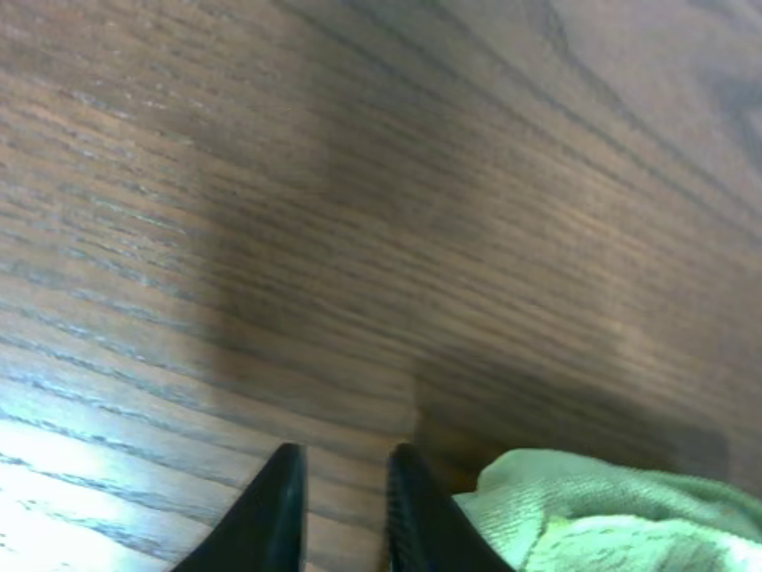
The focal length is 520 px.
on the wrist cam picture how far up or down is the cloth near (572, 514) from where the fingers aim
1: 55 millimetres up
2: 55 millimetres down
2
Tell me whether the jaws would still fall short of the cloth once pushed 60 millimetres along their axis.
1: Yes
2: No
2
How far must I translate sideways so my jaws align with the cloth?
1: 69 millimetres right
2: 69 millimetres left
1
